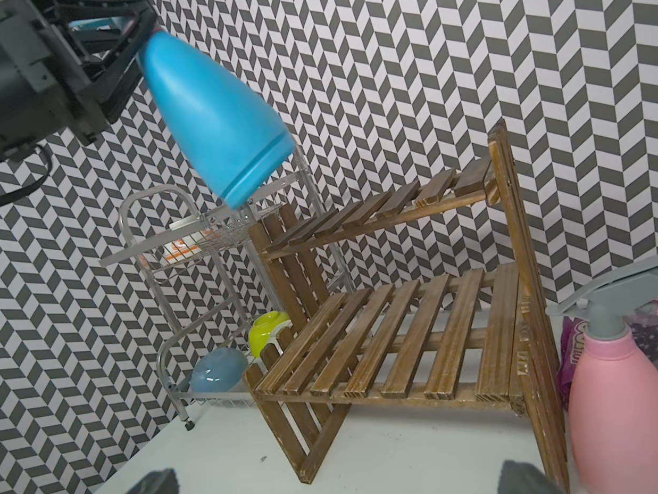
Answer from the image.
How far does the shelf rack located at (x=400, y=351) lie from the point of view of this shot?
Relative to the camera, the shelf rack located at (x=400, y=351) sits at a depth of 36.1 centimeters.
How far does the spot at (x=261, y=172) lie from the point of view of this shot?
Relative to the camera, the spot at (x=261, y=172) sits at a depth of 27.2 centimeters.
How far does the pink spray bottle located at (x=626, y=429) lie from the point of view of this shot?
Relative to the camera, the pink spray bottle located at (x=626, y=429) sits at a depth of 27.1 centimeters.
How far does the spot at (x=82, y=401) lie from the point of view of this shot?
Relative to the camera, the spot at (x=82, y=401) sits at a depth of 63.3 centimeters.
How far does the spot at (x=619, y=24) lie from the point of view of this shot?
Relative to the camera, the spot at (x=619, y=24) sits at a depth of 42.9 centimeters.
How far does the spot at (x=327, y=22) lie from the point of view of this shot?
Relative to the camera, the spot at (x=327, y=22) sits at a depth of 60.2 centimeters.
